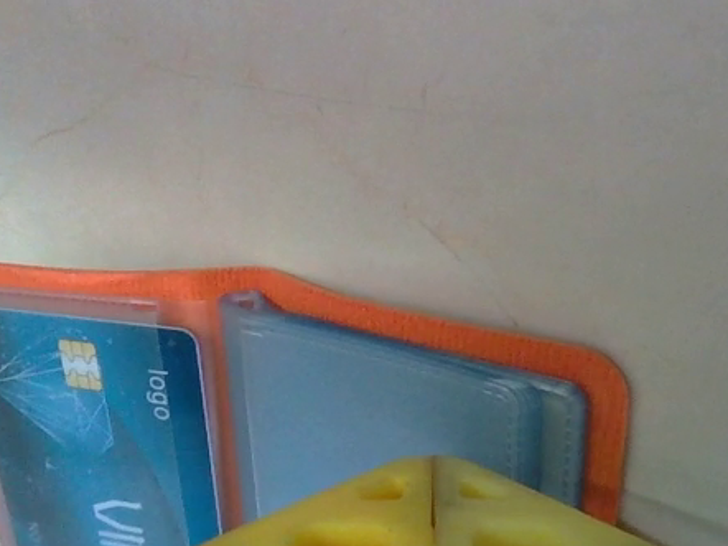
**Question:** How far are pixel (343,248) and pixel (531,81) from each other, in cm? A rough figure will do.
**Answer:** 4 cm

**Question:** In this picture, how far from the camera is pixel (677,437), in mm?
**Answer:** 87 mm

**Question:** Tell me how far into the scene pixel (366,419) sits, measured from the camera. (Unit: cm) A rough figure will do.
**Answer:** 11 cm

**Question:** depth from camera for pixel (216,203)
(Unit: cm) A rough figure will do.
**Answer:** 13 cm

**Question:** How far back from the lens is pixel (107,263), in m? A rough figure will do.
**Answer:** 0.16 m

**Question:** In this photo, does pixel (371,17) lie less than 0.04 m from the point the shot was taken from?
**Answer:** no

